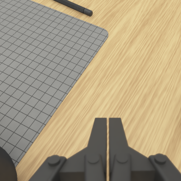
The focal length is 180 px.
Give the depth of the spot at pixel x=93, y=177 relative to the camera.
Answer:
about 6.2 cm
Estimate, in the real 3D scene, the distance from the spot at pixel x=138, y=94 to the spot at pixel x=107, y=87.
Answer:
about 3.3 cm
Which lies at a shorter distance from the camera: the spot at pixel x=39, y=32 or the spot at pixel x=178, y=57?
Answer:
the spot at pixel x=178, y=57
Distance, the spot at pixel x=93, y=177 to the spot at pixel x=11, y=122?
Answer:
about 13.0 cm
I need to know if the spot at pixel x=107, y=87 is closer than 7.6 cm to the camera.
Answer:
nope
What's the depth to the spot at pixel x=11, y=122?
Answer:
about 17.1 cm
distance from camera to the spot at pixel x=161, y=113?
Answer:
about 16.5 cm
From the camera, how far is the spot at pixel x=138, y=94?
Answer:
about 17.7 cm
